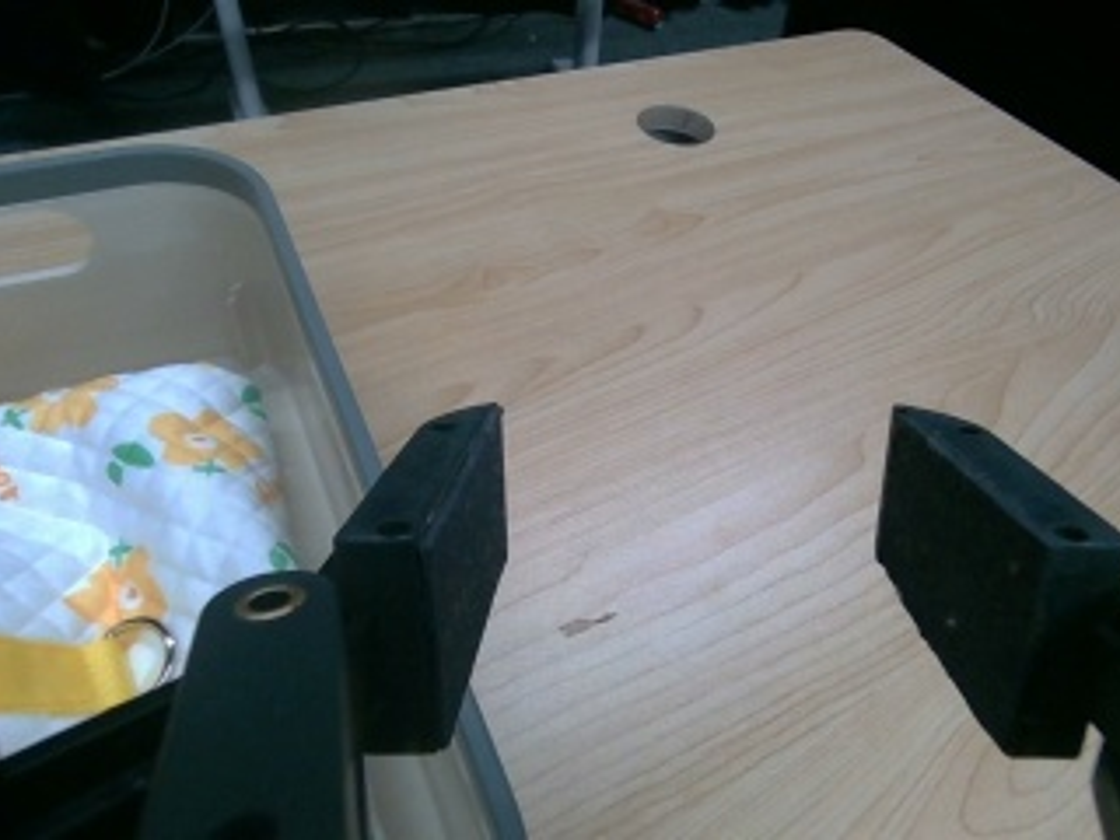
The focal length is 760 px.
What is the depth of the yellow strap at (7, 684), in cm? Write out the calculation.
True size ≈ 1.7 cm
Edges: (7, 637), (8, 711)
Apparent size = √((8 − 7)² + (711 − 637)²) = 74 px
Depth = focal length × true size / apparent size = 760 × 1.7 / 74 = 17.5 cm
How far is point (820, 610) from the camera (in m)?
0.26
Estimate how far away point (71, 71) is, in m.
1.32
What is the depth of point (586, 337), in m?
0.34
